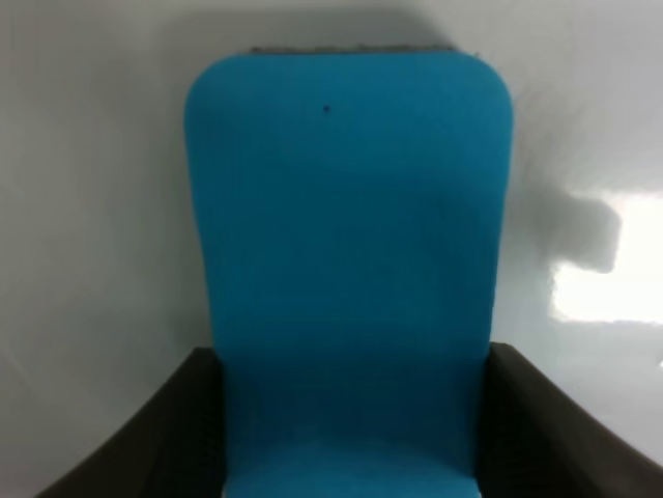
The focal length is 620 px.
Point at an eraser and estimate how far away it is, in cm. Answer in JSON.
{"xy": [347, 239], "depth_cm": 11.2}
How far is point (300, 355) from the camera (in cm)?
12.0
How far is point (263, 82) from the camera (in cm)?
10.4
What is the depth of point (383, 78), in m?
0.103
